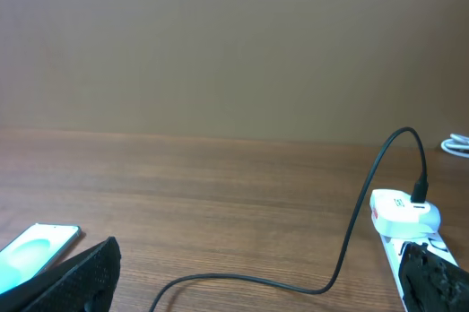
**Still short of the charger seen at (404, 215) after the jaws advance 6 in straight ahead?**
yes

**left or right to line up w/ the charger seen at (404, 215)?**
right

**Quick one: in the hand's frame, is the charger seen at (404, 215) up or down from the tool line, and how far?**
5.3 in down

